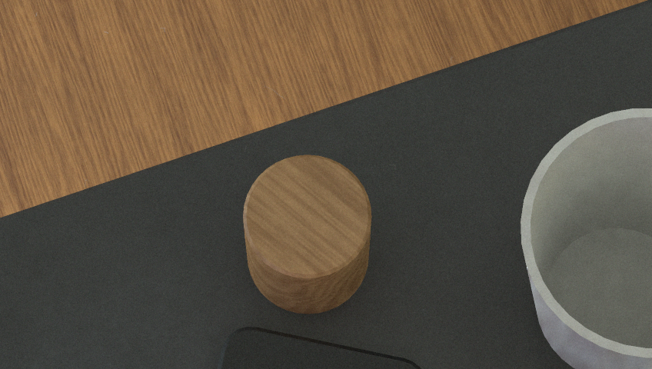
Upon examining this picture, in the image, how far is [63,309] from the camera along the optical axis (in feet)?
2.795

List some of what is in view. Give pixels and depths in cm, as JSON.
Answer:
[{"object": "cylinder", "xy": [307, 234], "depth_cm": 80.7}]

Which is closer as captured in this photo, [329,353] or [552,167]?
[552,167]

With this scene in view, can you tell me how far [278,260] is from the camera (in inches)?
31.68

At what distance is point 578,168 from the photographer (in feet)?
2.621

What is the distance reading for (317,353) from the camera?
0.839m

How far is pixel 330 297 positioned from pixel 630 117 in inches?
4.92

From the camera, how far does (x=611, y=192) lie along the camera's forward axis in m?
0.829

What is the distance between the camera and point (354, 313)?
33.53 inches

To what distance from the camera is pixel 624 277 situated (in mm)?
851

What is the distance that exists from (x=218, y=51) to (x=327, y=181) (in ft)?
3.243

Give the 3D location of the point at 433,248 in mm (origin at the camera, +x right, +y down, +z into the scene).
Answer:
(37, 22, 858)

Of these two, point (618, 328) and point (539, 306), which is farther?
point (618, 328)

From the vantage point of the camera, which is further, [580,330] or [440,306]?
[440,306]

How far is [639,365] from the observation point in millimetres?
783

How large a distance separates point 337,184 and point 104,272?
9.6 cm

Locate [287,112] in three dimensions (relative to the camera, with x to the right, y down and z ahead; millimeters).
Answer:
(-28, -52, 1780)

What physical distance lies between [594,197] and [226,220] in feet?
0.423
